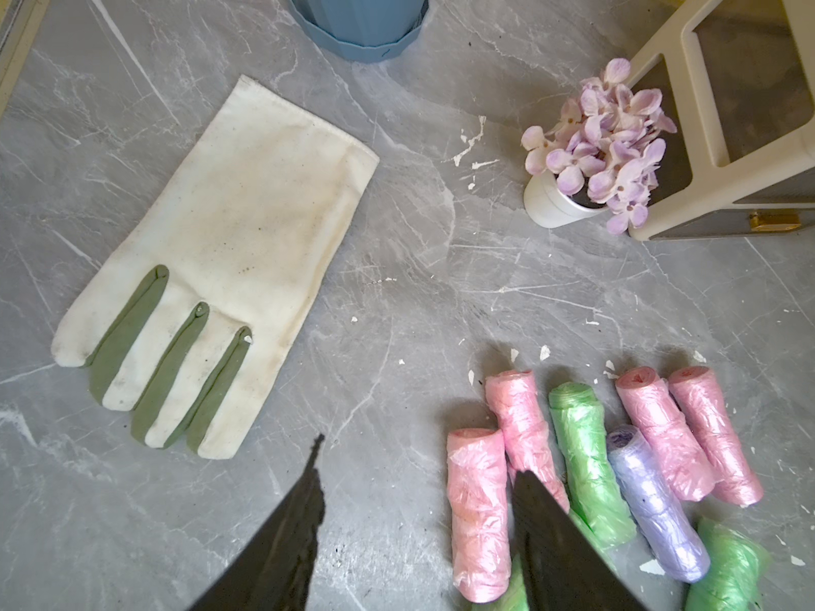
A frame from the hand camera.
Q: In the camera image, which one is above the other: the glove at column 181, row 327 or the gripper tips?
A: In the camera image, the glove at column 181, row 327 is above the gripper tips.
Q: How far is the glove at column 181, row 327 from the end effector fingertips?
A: About 219 millimeters from the glove at column 181, row 327.
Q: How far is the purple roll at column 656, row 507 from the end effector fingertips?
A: About 275 millimeters from the purple roll at column 656, row 507.
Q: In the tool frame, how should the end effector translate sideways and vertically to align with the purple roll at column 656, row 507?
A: Move 189 millimeters to the right and 169 millimeters down.
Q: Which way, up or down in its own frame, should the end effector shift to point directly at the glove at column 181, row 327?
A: To aim directly at the glove at column 181, row 327, the end effector must shift, in its own frame, down.
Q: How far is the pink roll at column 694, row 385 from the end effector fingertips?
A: About 307 millimeters from the pink roll at column 694, row 385.
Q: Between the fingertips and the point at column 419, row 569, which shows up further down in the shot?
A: In the shot, the point at column 419, row 569 appears further down.
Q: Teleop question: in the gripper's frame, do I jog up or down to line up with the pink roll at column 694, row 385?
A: For pointing at the pink roll at column 694, row 385, the required vertical shift in the end effector's frame is down.
